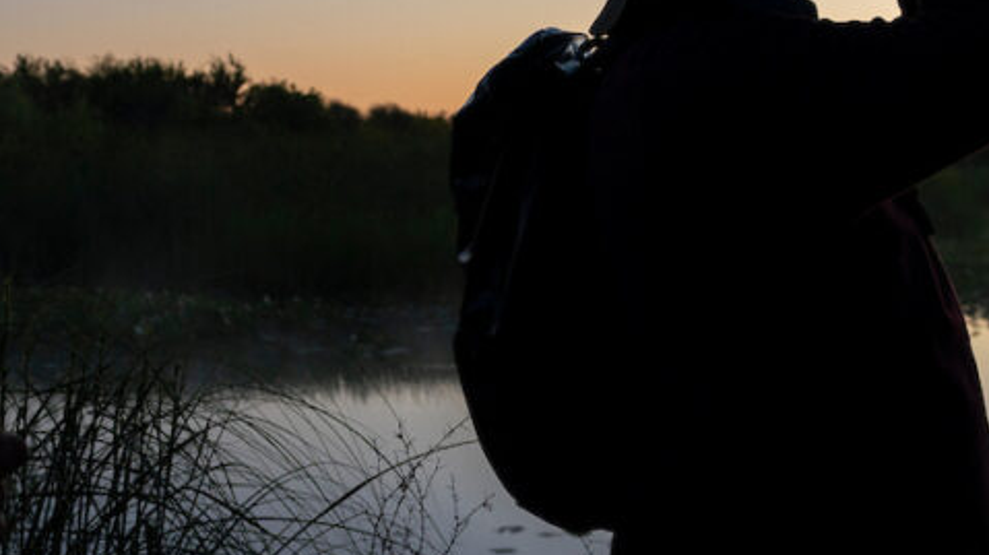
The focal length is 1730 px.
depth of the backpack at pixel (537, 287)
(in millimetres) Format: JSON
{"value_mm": 1535}

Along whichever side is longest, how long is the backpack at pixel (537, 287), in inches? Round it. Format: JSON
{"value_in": 17}

